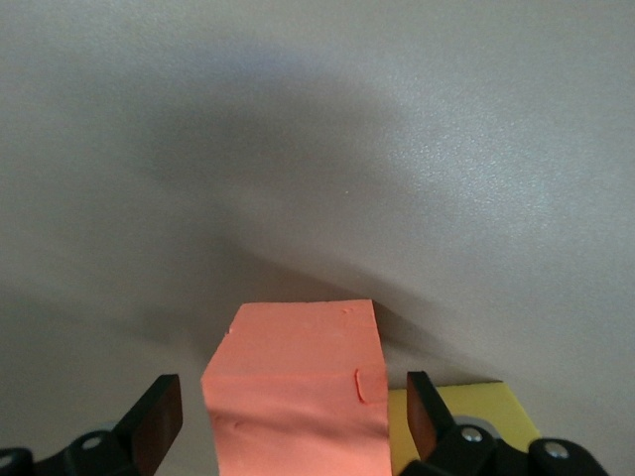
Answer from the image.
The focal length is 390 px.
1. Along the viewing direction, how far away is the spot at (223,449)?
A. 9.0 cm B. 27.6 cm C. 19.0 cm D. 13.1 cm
D. 13.1 cm
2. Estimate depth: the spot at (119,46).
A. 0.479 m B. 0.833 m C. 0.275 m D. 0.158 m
D. 0.158 m
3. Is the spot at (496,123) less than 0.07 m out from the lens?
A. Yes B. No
B. No
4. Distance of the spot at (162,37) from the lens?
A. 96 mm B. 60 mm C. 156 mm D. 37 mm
C. 156 mm
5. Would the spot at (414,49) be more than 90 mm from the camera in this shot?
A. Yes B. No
A. Yes
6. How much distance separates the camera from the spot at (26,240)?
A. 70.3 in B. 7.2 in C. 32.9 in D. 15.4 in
B. 7.2 in
